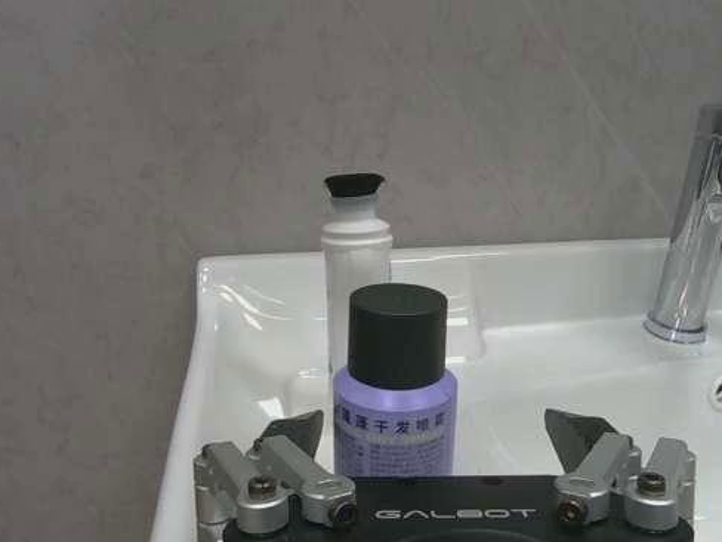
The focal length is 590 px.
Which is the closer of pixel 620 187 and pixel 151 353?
pixel 151 353

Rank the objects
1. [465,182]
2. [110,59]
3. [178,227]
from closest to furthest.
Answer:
[110,59] → [178,227] → [465,182]

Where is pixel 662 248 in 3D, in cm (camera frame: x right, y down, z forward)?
(27.8, -2.2, 51.9)

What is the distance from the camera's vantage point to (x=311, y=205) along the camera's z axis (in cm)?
46.7

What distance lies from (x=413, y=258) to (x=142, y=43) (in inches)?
9.80

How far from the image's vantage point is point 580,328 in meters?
0.497

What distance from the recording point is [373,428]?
0.193 m

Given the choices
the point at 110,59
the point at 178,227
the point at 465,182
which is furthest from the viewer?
the point at 465,182

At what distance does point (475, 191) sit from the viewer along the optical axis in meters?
0.491

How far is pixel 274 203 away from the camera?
461 mm

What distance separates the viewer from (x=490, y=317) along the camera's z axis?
486 millimetres

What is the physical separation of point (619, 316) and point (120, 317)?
1.386 ft

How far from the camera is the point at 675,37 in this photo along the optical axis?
489 millimetres

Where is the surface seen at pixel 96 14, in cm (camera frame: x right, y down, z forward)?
(-17.5, -17.0, 40.6)

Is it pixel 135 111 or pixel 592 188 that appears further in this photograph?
pixel 592 188

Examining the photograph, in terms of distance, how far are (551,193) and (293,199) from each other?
22.3 centimetres

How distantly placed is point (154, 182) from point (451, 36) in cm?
25.0

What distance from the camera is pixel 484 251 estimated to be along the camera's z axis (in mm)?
489

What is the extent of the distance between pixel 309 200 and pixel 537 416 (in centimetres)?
23.7

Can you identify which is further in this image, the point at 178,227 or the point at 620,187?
the point at 620,187

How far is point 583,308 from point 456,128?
0.195 metres

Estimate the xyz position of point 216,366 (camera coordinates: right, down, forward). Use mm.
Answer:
(-85, 57, 351)

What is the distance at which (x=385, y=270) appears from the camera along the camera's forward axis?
0.325 m
